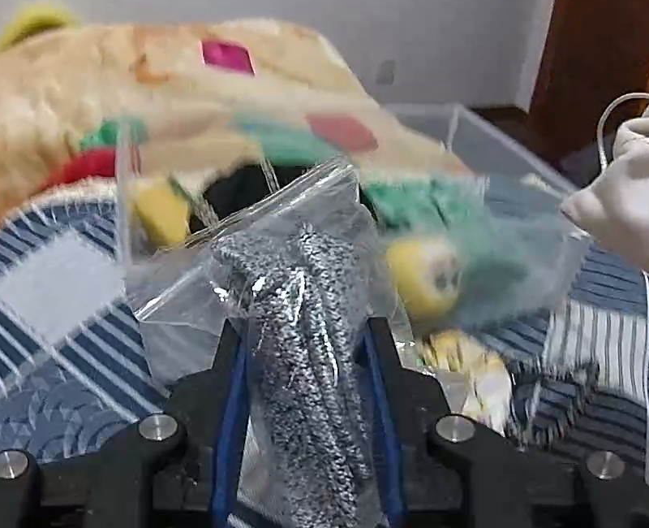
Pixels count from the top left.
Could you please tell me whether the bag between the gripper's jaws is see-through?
Yes, the bag is see-through.

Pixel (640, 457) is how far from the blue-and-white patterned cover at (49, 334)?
0.312 m

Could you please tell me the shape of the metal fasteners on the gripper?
Round

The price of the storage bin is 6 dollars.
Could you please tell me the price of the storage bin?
6 dollars

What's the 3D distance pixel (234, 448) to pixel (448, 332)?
0.207 m

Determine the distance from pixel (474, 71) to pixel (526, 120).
0.430 m

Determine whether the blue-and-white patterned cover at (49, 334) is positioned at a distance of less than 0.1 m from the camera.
nope

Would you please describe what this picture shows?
A black and blue gripper holds a clear plastic bag with a speckled grey item inside, in front of a clear bin of colourful items on a blue-and-white patterned cover.

